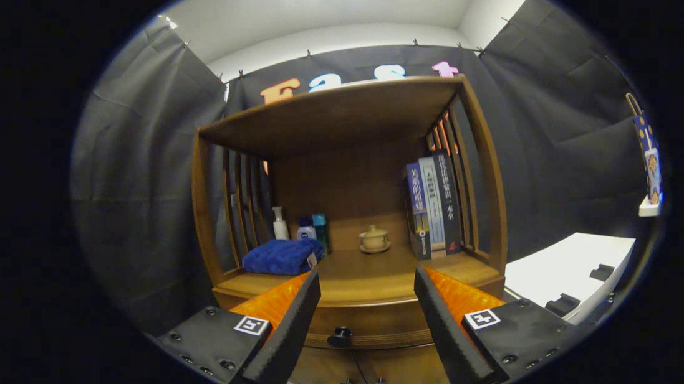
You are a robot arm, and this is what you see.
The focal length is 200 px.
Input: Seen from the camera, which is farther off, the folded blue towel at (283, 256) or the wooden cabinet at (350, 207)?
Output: the wooden cabinet
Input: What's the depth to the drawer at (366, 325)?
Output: about 26.4 centimetres
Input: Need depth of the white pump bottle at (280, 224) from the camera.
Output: about 64.4 centimetres
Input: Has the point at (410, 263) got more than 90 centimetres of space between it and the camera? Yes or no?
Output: no
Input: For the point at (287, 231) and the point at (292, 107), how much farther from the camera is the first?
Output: about 25.8 centimetres
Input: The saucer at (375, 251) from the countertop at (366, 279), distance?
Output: about 19.1 centimetres
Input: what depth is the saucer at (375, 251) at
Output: about 56.1 centimetres
